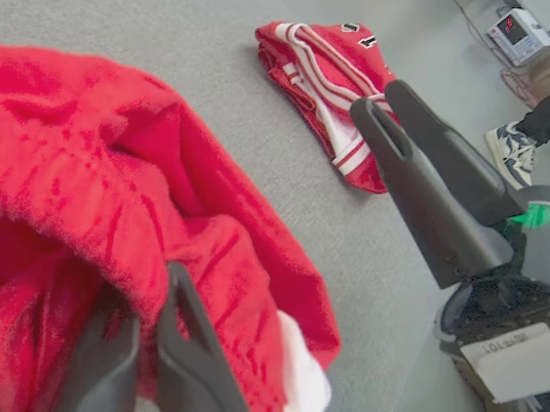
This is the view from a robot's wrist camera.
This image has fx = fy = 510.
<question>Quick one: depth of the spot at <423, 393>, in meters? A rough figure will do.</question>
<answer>1.02</answer>
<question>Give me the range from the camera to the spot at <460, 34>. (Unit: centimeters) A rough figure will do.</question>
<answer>298</answer>
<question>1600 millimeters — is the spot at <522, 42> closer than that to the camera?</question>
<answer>No</answer>
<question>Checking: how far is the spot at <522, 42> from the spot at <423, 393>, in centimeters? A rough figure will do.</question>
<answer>275</answer>
